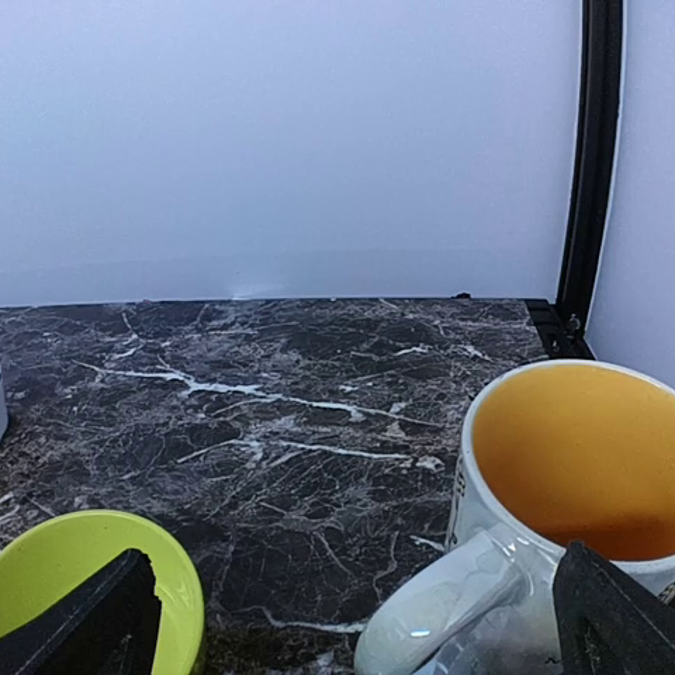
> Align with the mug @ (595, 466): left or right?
Right.
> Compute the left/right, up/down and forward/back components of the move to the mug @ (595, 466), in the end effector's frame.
Right by 0.094 m, then down by 0.032 m, then forward by 0.071 m.
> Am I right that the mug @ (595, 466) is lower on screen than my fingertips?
No.
